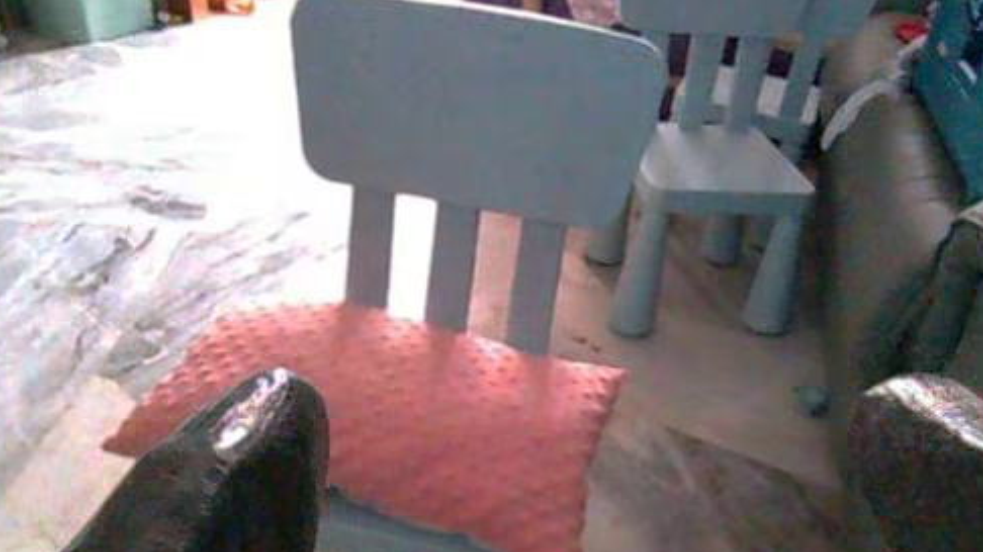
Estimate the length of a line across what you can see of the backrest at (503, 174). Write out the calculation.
True span: about 33.5 cm
Endpoints: (301, 124), (621, 204)
Span in the image = sqrt((621 - 301)^2 + (204 - 124)^2) = 330 px
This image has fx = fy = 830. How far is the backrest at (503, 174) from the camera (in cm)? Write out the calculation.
Depth = focal length * true span / span in the image = 830 * 33.5 / 330 = 84.3 cm
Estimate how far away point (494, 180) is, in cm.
82.9
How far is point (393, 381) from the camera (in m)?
0.74
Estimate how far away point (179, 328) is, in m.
1.40
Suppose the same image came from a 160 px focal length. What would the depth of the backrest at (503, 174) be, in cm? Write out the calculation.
Depth = focal length * true span / span in the image = 160 * 33.5 / 330 = 16.2 cm
